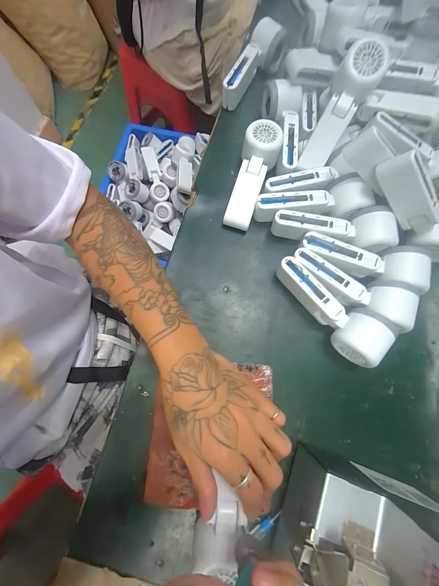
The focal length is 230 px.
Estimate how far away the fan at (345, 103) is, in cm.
33.9
